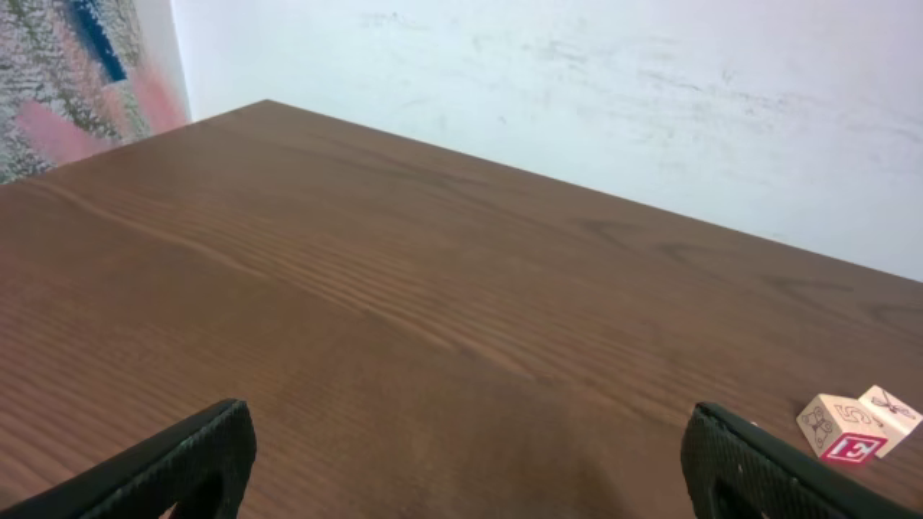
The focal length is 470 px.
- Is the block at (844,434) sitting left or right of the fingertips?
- Right
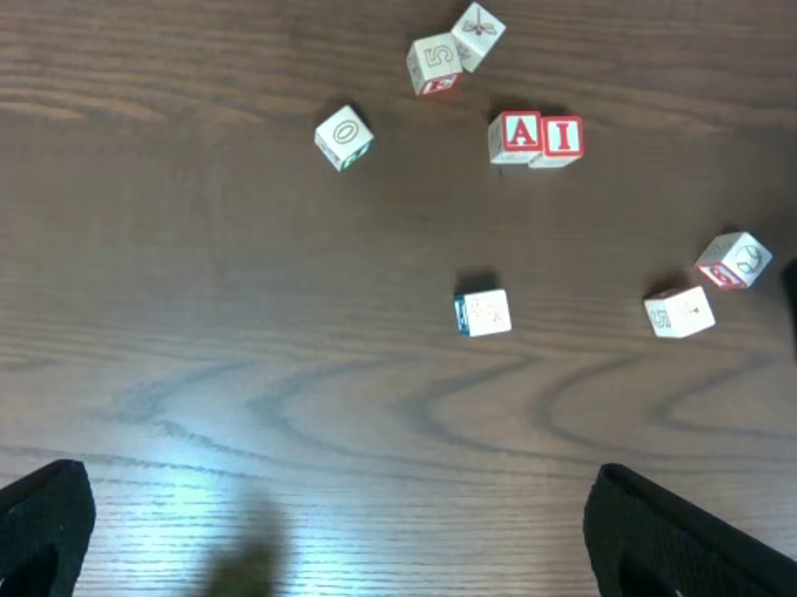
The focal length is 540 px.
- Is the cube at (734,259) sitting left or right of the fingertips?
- Right
